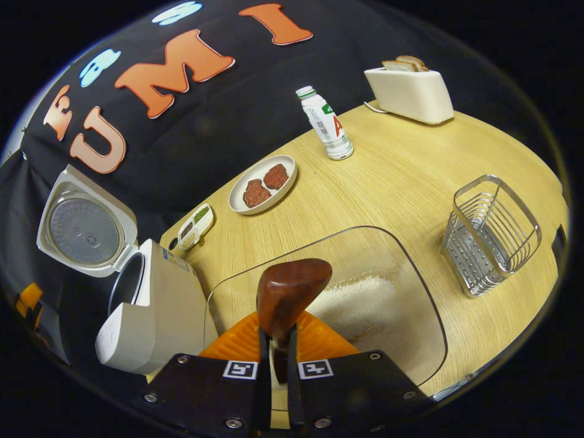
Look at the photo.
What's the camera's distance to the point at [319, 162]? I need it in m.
0.455
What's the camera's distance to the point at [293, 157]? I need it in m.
0.541
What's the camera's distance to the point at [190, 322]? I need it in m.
0.221
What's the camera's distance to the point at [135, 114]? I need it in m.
0.432
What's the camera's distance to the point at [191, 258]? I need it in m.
0.485
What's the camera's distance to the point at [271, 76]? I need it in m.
0.491
